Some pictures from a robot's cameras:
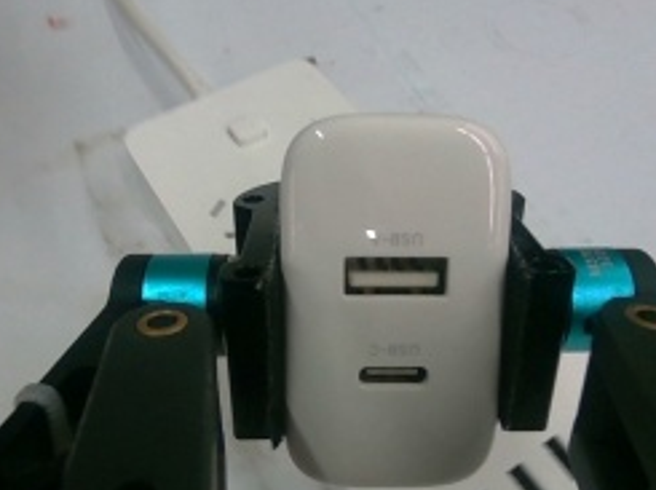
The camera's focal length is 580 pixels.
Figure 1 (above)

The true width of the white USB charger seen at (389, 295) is 3.0 centimeters.
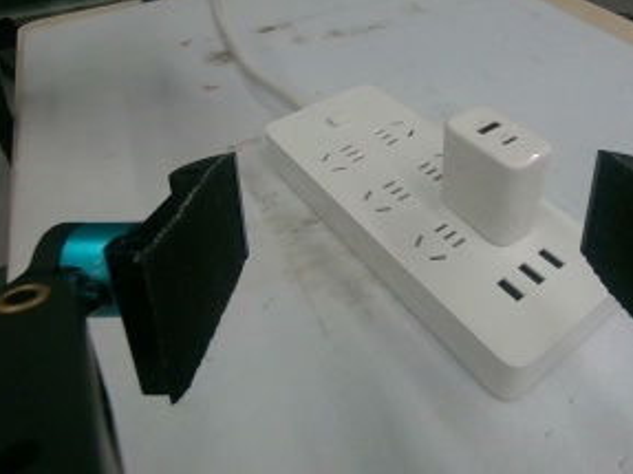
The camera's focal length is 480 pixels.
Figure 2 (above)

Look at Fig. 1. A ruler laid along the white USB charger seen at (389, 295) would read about 5.6 centimeters.
